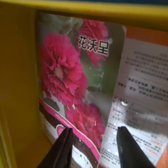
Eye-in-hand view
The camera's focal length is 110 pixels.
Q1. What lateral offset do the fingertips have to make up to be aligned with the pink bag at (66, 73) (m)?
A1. 0.030m to the left or so.

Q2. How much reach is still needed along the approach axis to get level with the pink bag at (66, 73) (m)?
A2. Still 0.040m.

